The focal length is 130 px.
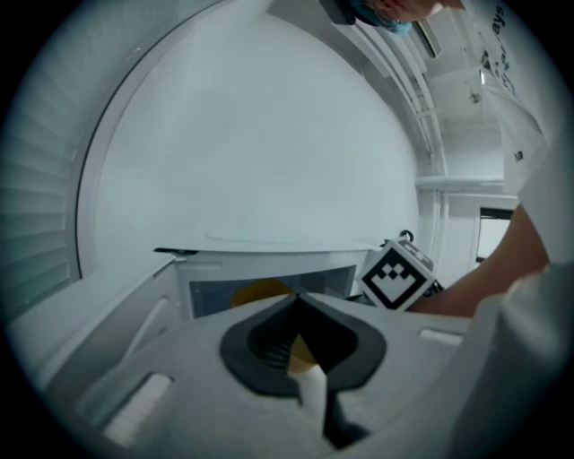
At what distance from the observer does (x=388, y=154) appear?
3.379ft

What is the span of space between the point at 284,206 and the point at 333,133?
1.711ft

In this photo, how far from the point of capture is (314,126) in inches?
22.17

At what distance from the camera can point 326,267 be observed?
225 millimetres

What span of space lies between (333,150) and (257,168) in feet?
1.46

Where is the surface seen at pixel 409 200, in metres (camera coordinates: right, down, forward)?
(1.689, -0.412, 1.495)

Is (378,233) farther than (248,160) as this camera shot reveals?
Yes

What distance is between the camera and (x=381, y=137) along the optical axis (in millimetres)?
943

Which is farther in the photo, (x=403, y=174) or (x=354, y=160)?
(x=403, y=174)

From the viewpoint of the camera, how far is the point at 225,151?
1.275ft

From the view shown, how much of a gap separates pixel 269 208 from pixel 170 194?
13.07 inches

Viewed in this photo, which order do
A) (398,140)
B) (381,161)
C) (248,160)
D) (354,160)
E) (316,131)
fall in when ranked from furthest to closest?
(398,140) → (381,161) → (354,160) → (316,131) → (248,160)

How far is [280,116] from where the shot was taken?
1.537 ft

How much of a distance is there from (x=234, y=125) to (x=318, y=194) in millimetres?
453

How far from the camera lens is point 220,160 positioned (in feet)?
1.26

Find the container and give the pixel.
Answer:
(260, 290)

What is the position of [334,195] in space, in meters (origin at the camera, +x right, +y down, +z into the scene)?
(0.239, -0.178, 0.677)

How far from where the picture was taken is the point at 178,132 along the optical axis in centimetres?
29.3
